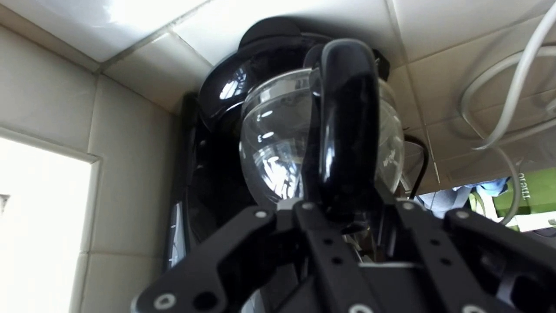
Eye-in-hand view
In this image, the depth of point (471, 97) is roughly 38.2 cm.
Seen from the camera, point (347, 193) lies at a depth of 14.0 cm.
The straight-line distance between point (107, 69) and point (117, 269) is 17.1 cm.
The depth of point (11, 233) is 26.2 cm.
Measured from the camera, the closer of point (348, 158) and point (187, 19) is point (348, 158).
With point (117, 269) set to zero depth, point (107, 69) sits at 4.1 cm.
